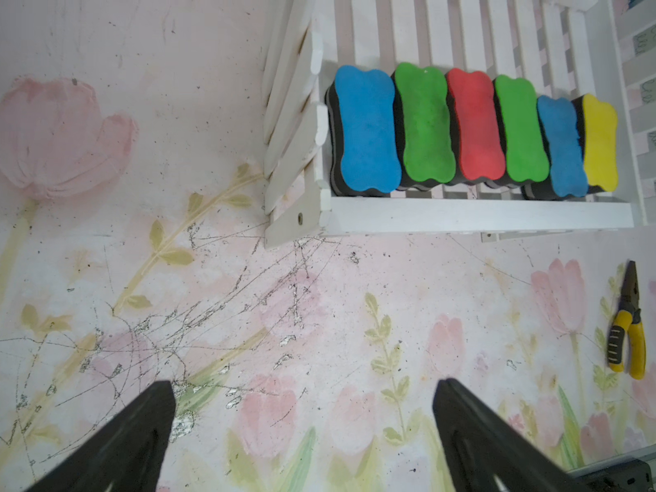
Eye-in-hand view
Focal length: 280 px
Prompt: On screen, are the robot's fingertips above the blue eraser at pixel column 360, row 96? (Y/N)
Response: N.

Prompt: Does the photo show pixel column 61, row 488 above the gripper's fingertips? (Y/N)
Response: N.

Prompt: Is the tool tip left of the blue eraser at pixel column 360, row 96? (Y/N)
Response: Y.

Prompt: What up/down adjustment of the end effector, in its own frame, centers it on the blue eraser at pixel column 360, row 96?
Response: Up: 8.5 centimeters.

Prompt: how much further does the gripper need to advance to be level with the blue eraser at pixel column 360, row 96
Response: 11.6 centimeters.

